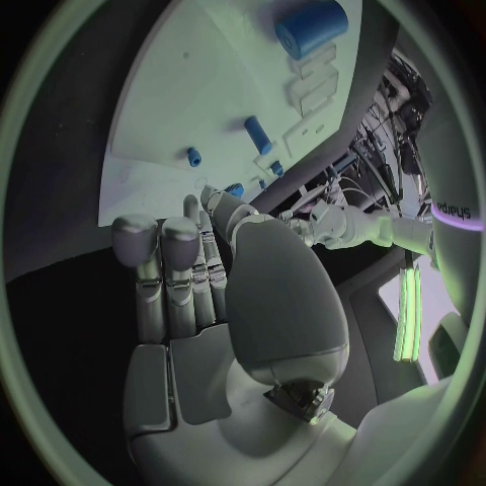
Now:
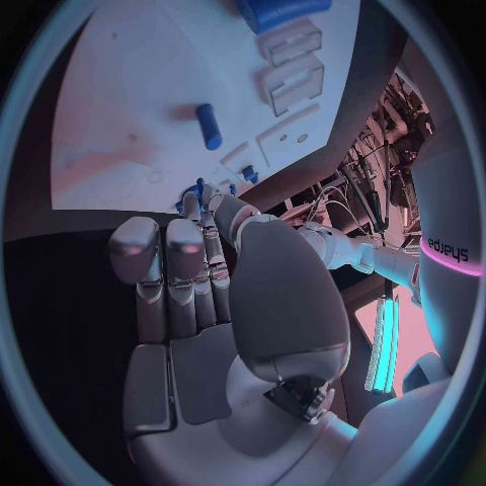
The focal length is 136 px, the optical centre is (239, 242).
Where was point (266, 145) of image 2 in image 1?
[291, 140]
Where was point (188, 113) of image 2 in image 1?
[238, 125]
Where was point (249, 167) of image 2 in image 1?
[277, 162]
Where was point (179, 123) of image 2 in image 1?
[228, 133]
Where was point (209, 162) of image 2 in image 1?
[244, 163]
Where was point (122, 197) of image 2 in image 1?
[167, 206]
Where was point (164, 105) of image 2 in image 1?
[218, 119]
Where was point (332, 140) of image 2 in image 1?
[344, 124]
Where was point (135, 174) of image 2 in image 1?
[183, 182]
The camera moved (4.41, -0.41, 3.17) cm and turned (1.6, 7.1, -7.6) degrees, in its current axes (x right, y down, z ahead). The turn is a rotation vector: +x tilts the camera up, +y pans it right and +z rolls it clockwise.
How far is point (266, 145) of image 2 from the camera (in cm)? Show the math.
Match in image 1: (291, 140)
Lens distortion: too large to triangulate
Depth by eye ~ 20.7 cm
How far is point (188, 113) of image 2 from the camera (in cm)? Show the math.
Match in image 1: (238, 125)
Lens distortion: too large to triangulate
Depth by eye ~ 10.8 cm
